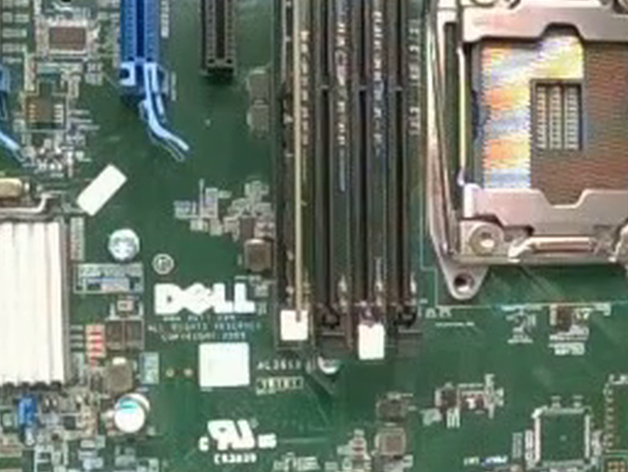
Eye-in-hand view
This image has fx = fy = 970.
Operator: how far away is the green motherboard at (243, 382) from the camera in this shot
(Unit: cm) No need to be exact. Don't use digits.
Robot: twenty-seven centimetres
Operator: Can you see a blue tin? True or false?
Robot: false
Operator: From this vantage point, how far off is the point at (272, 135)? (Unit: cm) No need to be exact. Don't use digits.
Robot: twenty-seven centimetres
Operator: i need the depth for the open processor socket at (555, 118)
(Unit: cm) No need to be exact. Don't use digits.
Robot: twenty-seven centimetres
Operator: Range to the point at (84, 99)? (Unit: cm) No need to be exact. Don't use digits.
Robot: twenty-six centimetres
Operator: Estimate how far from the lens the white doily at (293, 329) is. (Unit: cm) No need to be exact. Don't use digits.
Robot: no white doily in view
